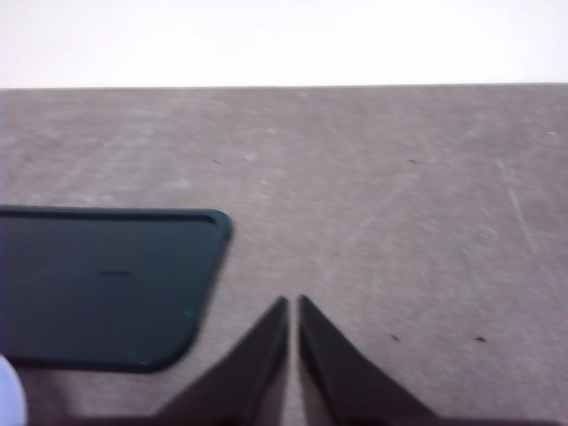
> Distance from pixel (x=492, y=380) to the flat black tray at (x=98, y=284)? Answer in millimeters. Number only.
266
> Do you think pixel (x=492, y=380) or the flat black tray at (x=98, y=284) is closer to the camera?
pixel (x=492, y=380)
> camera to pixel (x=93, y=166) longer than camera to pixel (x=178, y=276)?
Yes.
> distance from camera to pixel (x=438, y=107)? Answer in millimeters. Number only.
603
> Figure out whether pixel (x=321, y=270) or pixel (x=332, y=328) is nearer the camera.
pixel (x=332, y=328)
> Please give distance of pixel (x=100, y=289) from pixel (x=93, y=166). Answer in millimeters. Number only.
225
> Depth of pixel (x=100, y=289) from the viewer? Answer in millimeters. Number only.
290
